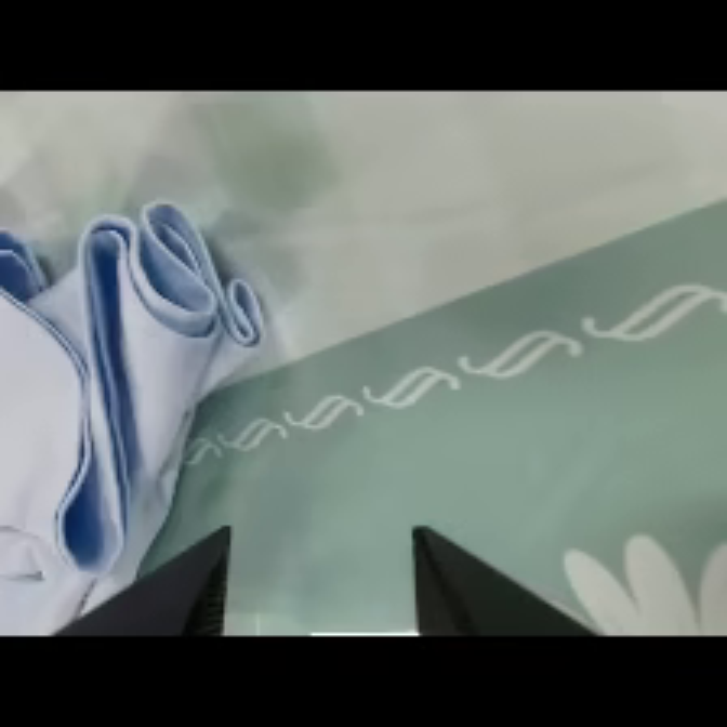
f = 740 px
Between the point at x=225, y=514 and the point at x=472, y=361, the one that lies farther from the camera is the point at x=225, y=514.
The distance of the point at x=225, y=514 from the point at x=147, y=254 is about 11cm.
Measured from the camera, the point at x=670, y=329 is 18cm away.
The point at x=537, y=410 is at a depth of 20cm.
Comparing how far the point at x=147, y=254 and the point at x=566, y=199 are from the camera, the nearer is the point at x=566, y=199.
